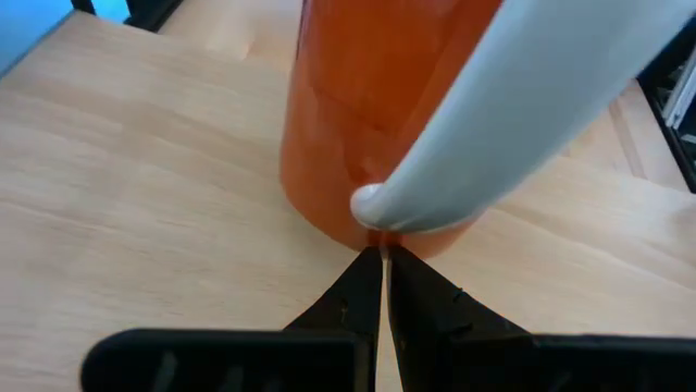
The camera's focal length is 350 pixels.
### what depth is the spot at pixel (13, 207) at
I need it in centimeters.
12.8 cm

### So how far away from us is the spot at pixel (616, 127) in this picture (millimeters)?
533 mm

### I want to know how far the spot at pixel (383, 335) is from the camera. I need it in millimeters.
137 mm

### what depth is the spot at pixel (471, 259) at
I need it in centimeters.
16.5 cm

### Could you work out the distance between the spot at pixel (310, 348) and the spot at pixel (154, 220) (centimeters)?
12.9 cm

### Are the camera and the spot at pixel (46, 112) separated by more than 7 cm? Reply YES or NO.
YES

